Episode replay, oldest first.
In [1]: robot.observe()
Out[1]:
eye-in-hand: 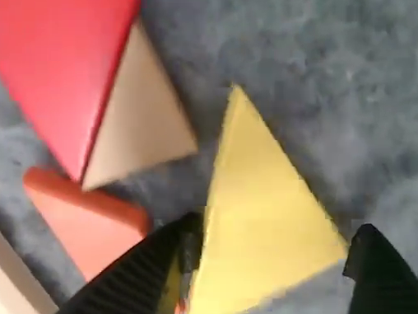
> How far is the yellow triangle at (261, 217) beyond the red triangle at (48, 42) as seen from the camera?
26 mm
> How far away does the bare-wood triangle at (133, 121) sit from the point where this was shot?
94 mm
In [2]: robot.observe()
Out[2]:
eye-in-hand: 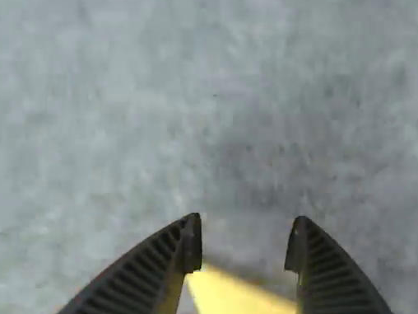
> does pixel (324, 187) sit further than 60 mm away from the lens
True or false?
true
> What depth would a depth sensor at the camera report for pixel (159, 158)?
173 mm
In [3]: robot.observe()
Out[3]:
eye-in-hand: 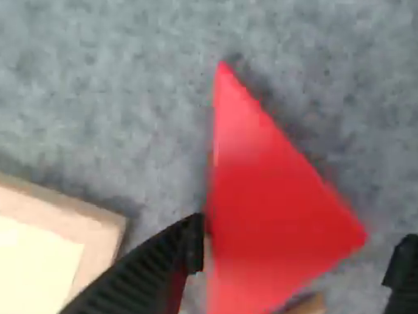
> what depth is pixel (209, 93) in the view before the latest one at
174 mm
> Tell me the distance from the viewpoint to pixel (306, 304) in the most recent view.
128 mm
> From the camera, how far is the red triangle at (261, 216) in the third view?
112 mm
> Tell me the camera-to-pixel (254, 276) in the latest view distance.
119 mm
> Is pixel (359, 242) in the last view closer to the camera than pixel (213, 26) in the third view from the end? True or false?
false
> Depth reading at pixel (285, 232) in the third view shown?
112 mm
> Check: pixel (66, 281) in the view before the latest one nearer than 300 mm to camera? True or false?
true
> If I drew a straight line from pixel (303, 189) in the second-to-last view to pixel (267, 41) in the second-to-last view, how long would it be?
71 mm
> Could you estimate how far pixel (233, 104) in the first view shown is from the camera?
96 mm
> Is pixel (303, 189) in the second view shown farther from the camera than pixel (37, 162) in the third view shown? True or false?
true
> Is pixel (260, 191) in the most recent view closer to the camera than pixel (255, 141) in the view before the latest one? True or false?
true
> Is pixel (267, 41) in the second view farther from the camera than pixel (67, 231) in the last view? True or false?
true
